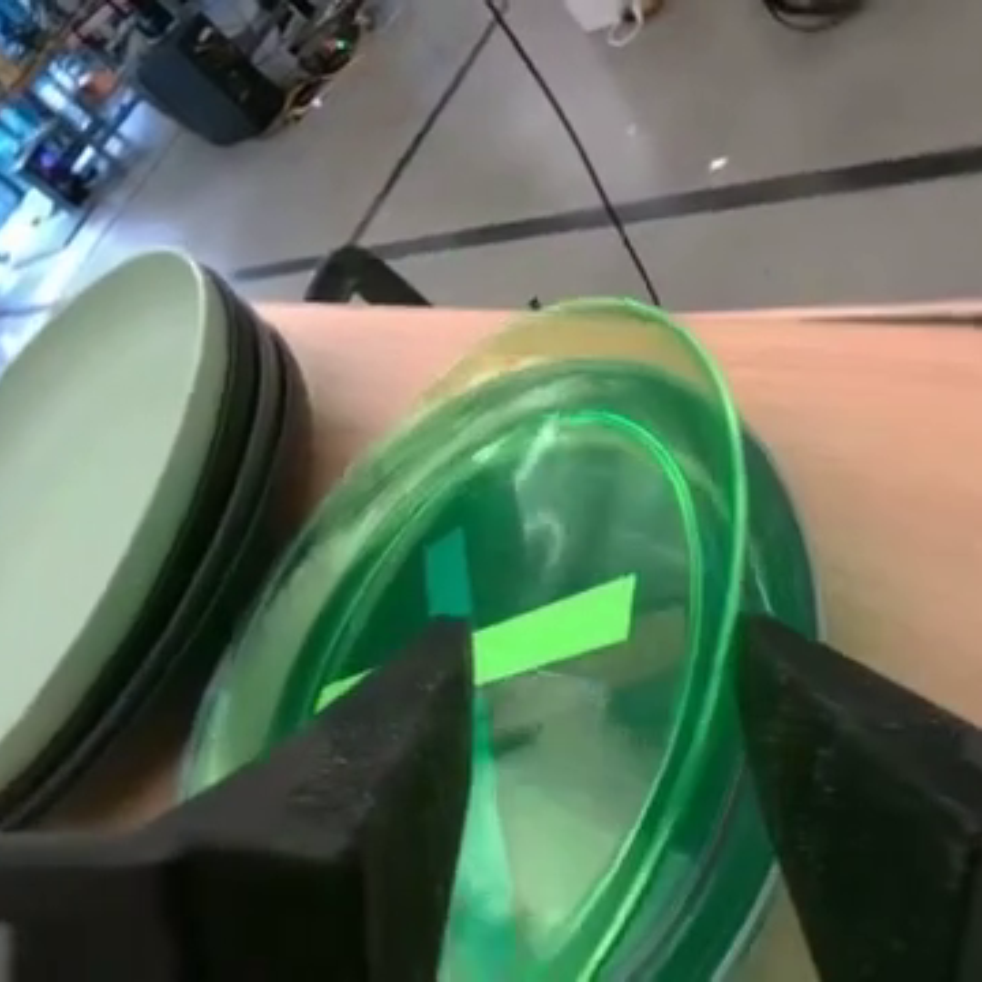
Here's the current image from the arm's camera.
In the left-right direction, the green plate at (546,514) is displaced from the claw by 0.7cm left.
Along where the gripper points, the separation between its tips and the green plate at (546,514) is 8.6cm.
